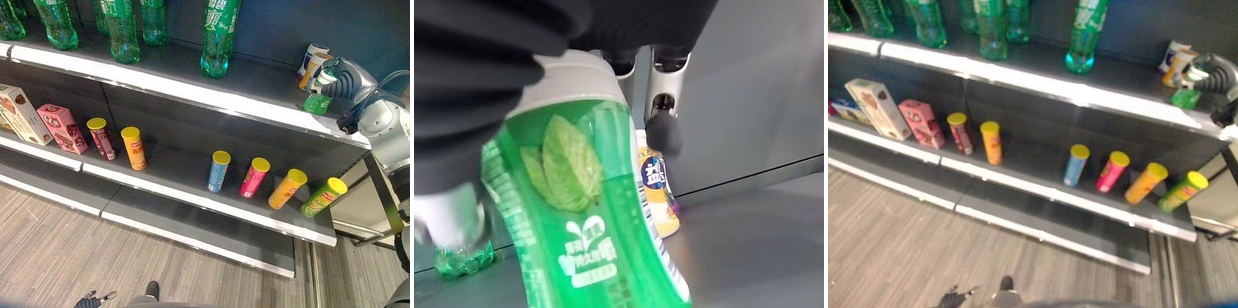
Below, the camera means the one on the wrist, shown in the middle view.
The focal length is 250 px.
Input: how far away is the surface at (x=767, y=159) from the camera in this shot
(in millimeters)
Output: 319 millimeters.
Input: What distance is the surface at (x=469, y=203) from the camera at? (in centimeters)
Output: 7.0 centimeters.
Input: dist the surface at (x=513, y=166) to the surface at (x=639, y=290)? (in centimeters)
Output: 5.2 centimeters.
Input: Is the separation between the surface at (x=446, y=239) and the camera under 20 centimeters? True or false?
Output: True.
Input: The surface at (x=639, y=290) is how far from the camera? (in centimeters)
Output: 7.4 centimeters.
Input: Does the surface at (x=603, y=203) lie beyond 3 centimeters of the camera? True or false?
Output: True.
